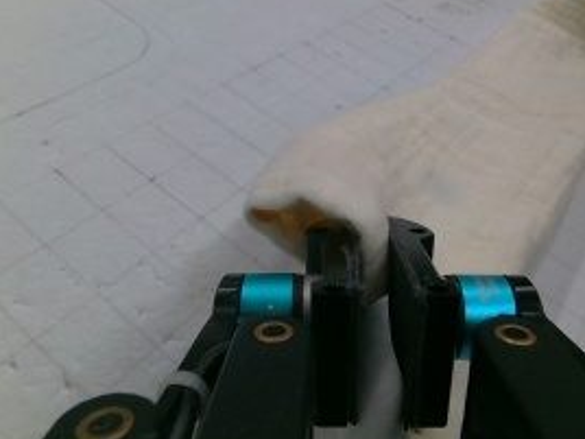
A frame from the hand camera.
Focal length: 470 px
1. Find the distance between the cloth near column 468, row 158 and the camera. Give it in millimeters. Digits only.
185
2. Let me know the depth of the surface at column 407, row 383. Give it in millimeters. Digits only.
83
3. Any idea how far the cloth near column 468, row 158 is from the surface at column 566, row 311? Give it in millimeters. Digits only.
67
4. Depth of the surface at column 291, row 206 from the viewer? Give it in millimeters. Digits only.
122
5. distance from camera to the surface at column 306, row 330? Give it in millimeters. Digits only.
71
6. Give me the depth of the surface at column 287, row 77. Give it in millimeters. Digits only.
219
